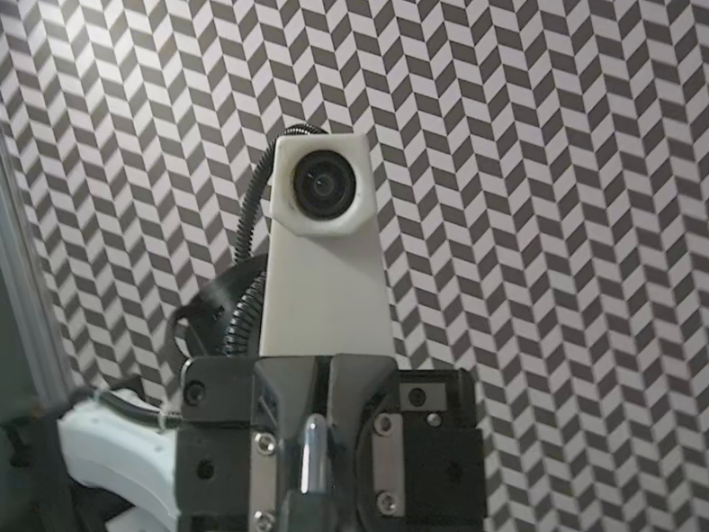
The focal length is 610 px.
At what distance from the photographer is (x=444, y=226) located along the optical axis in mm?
694

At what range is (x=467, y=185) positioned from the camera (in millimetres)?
690

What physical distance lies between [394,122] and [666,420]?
1.440ft

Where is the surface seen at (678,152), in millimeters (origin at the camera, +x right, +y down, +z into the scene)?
(344, -116, 685)

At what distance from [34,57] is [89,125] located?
10.1cm

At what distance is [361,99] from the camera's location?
2.228 ft

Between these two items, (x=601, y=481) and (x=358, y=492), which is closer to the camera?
(x=358, y=492)

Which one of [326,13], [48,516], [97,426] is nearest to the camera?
[97,426]

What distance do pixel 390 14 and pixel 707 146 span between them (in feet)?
1.19

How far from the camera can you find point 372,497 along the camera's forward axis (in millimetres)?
178

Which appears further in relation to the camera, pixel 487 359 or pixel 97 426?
pixel 487 359

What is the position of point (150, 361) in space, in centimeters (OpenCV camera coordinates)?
(-25.2, 11.3, 72.0)

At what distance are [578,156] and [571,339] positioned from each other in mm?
193

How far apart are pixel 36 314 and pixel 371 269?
64.4 centimetres

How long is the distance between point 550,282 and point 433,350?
0.15 meters

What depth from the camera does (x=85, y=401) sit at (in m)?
0.46

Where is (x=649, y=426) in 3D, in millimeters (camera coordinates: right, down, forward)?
(330, 171, 722)

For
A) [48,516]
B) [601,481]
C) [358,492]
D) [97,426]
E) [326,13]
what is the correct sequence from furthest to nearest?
[601,481] > [326,13] > [48,516] > [97,426] > [358,492]

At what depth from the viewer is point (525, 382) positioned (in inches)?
28.22

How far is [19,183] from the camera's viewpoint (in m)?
0.70

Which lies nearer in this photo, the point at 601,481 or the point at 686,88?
the point at 686,88

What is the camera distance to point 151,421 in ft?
1.33

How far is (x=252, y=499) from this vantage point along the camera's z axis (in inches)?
6.98
